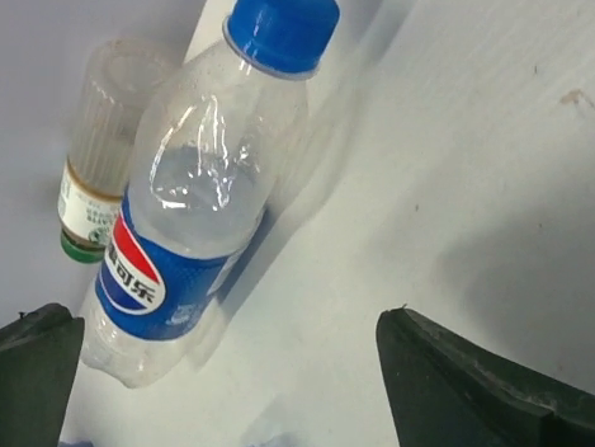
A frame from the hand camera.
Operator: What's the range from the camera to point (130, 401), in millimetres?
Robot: about 430 millimetres
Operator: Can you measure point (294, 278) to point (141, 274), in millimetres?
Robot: about 62 millimetres
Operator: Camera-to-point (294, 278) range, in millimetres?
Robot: about 227 millimetres
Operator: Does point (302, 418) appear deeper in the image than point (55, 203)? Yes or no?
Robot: no
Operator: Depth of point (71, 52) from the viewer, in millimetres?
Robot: about 279 millimetres
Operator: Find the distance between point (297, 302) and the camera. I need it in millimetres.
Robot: about 226 millimetres
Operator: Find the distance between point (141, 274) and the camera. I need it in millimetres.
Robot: about 215 millimetres
